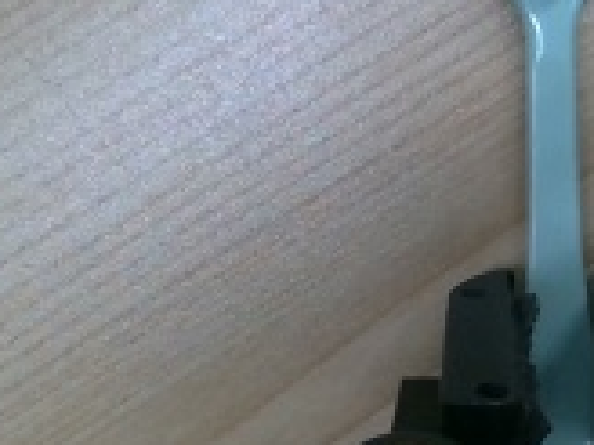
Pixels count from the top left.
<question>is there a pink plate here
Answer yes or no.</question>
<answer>No.</answer>
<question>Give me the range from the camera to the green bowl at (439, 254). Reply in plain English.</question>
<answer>The camera can't see the green bowl from here.</answer>
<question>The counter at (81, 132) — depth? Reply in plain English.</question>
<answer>Looks like 11.2 centimetres.</answer>
